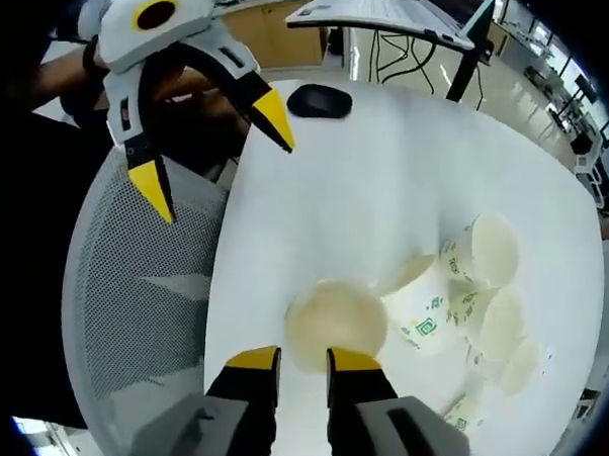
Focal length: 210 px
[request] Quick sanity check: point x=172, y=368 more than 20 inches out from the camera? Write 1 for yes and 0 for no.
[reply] 0
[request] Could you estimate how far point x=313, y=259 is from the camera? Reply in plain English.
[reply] From where the picture was taken, point x=313, y=259 is about 9 inches away.
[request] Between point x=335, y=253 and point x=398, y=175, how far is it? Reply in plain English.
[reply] The Euclidean distance from point x=398, y=175 to point x=335, y=253 measures 5 inches.
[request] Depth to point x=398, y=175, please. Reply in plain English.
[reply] From where the picture was taken, point x=398, y=175 is about 10 inches away.
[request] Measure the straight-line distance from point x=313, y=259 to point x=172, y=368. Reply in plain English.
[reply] The Euclidean distance from point x=313, y=259 to point x=172, y=368 measures 11 inches.
